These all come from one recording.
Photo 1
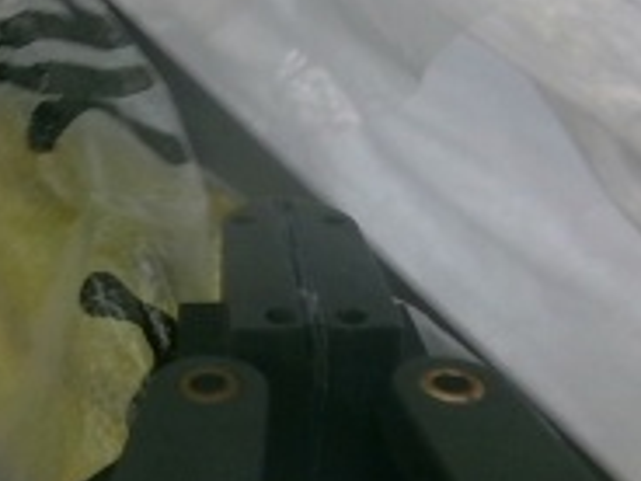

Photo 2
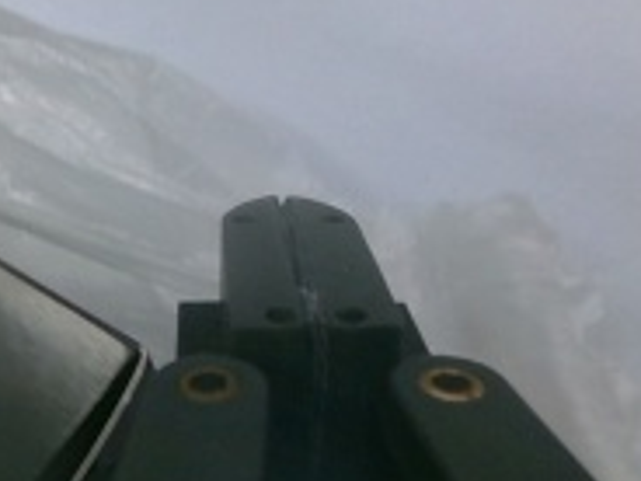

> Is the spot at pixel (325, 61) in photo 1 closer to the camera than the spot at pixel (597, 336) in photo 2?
no
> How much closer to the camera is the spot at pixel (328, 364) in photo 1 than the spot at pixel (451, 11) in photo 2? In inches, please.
4.5 inches
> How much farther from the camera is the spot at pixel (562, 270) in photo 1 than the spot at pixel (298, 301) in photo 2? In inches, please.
4.1 inches
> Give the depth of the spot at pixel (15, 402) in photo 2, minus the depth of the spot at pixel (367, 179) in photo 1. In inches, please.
-4.6 inches
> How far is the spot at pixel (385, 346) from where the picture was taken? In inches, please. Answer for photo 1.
approximately 3.3 inches
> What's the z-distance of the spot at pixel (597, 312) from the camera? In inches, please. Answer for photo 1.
approximately 7.2 inches
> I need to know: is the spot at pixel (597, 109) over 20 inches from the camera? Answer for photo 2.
no
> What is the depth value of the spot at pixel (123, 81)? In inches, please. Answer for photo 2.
approximately 7.3 inches
